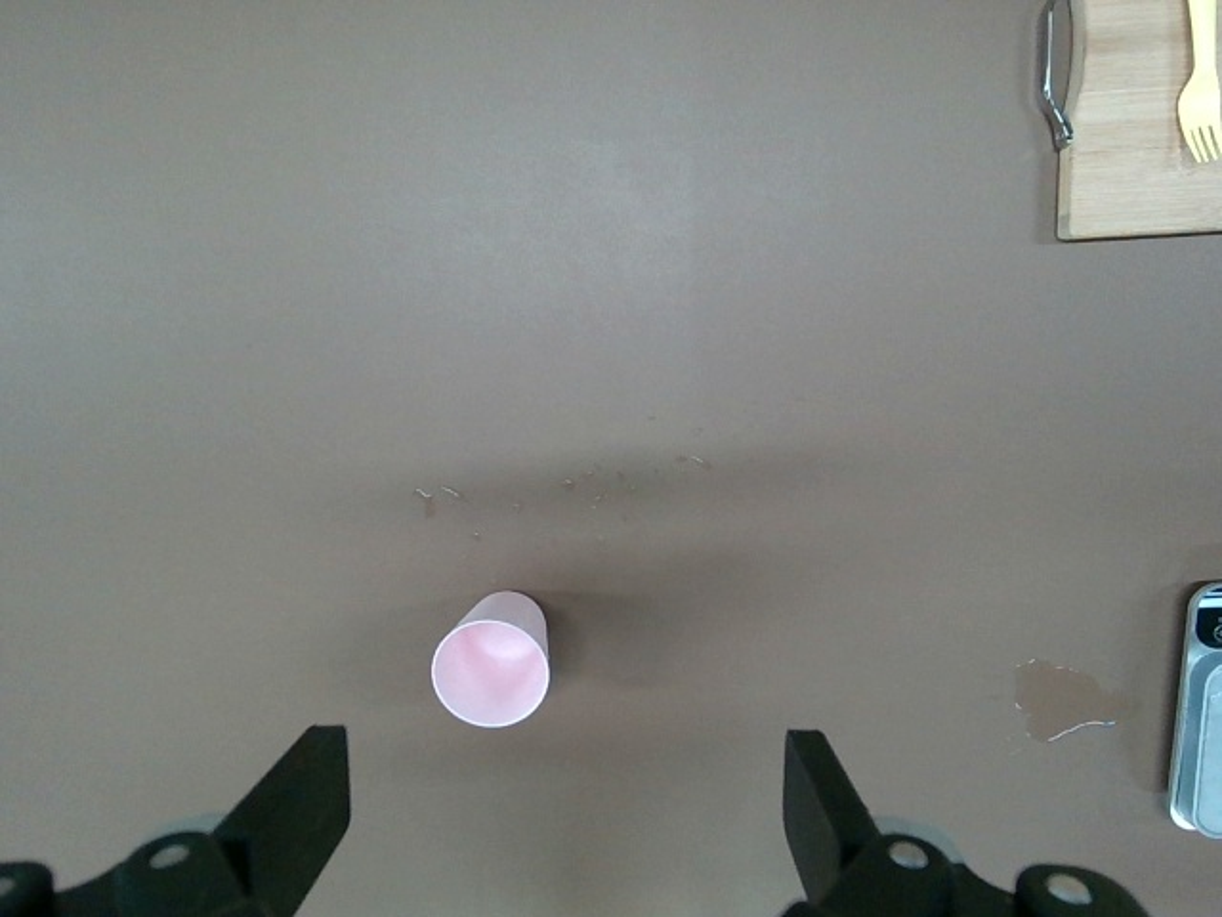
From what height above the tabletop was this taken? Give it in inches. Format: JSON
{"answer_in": 20.8}
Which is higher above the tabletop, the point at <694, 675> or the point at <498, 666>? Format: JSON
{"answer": "point at <498, 666>"}
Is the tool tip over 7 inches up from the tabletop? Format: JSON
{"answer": true}
